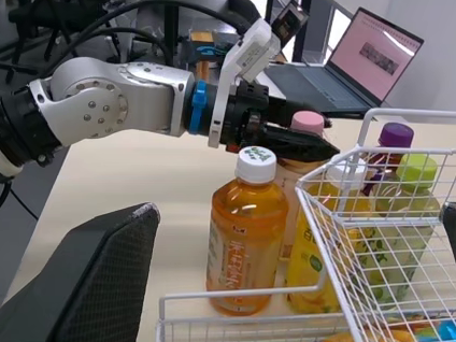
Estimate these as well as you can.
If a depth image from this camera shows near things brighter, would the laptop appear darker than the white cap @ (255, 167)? yes
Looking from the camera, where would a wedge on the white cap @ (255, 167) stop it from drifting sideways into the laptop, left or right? right
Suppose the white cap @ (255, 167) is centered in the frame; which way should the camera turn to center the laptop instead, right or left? right
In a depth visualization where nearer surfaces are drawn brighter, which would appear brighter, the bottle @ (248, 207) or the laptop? the bottle
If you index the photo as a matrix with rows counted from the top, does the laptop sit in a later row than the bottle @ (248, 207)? no
